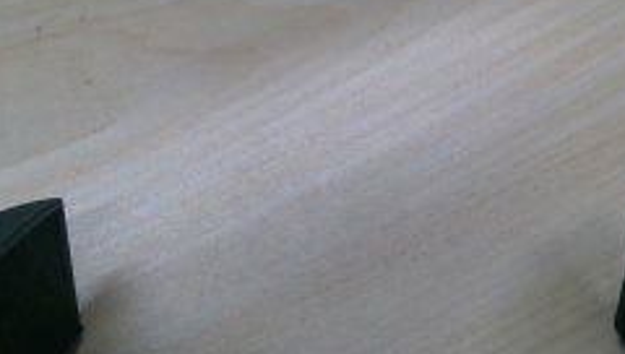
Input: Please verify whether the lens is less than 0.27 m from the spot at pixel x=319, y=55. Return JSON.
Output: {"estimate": true}
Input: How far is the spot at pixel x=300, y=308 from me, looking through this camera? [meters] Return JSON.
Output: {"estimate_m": 0.101}
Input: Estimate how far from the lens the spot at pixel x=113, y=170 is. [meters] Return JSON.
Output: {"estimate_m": 0.113}
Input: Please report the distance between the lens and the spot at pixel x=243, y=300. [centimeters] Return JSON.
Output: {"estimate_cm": 10.2}
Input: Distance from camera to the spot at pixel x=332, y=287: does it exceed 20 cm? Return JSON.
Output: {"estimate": false}
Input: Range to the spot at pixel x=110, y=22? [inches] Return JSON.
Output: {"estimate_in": 5.1}
